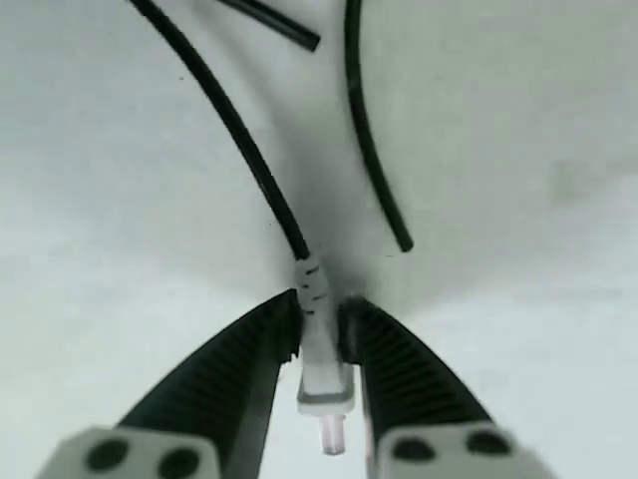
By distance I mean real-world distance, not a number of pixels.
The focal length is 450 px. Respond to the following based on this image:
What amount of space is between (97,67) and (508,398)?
0.451 ft

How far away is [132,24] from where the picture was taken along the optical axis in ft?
0.328

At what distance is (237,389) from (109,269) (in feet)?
0.210

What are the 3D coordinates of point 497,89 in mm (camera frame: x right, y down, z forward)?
(38, -30, 94)

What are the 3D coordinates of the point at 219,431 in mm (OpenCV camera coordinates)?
(-17, 36, 82)

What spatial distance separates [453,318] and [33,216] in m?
0.119

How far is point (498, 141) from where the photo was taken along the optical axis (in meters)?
0.098

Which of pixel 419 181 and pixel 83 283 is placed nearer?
pixel 419 181

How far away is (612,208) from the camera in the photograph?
0.331 ft

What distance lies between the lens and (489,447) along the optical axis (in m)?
0.074

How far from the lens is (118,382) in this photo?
149 millimetres

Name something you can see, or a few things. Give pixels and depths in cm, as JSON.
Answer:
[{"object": "small white plug", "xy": [325, 374], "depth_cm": 12.4}]

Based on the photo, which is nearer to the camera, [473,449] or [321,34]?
[473,449]

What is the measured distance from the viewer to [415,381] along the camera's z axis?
93 mm

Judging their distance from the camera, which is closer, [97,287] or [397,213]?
[397,213]

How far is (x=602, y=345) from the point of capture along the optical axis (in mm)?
116

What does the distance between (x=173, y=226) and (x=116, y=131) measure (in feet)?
0.090

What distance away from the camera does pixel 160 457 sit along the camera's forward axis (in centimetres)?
7.1
